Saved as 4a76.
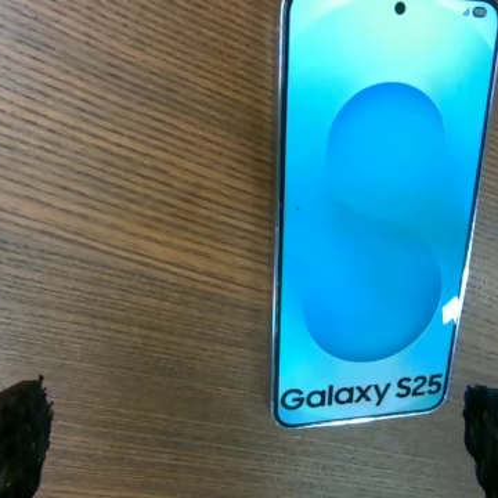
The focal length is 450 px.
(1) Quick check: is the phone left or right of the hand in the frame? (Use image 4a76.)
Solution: Right
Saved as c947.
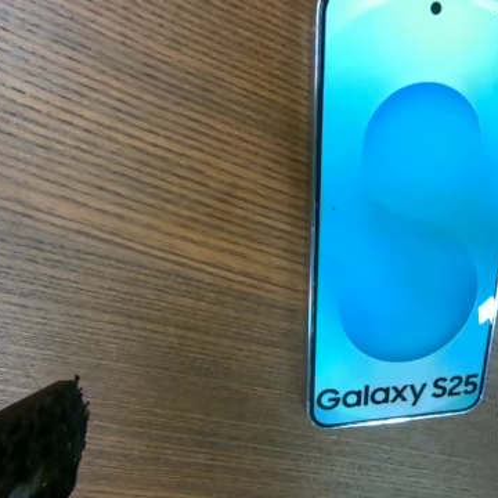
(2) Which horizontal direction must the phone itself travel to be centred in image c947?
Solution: Left
